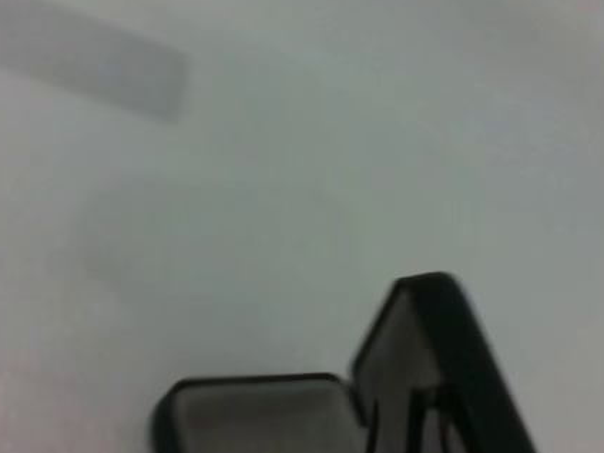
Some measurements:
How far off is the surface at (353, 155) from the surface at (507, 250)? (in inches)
3.9
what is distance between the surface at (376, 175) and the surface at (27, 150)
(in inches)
6.9
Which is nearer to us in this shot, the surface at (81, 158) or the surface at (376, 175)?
surface at (81, 158)
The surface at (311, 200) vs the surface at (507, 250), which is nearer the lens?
surface at (311, 200)
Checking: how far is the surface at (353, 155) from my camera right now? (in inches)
16.8
